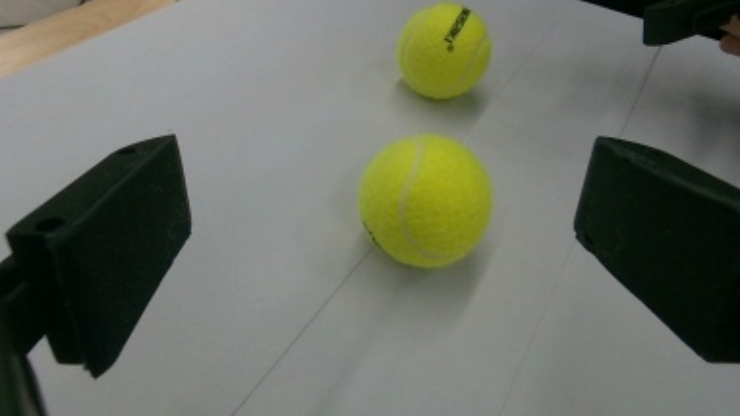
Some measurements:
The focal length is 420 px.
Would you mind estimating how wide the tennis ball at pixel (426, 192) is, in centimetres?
~6.2 cm
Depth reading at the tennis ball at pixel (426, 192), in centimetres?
~18.3 cm
